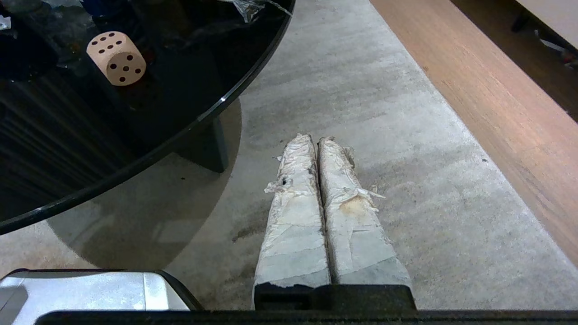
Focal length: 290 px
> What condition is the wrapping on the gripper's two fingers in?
The pale wrapping is worn and torn, with frayed bits near the tips.
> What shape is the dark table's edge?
The dark table's edge is curved, as on a round table.
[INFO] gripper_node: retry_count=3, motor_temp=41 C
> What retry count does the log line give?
3 retries
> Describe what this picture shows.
A gripper with two pale, tape-wrapped fingers points over a grey carpet beside a glossy black table holding a light-coloured die with dark dots, with wood flooring at the right.
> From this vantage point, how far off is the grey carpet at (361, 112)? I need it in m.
0.89
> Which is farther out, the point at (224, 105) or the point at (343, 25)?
point at (343, 25)
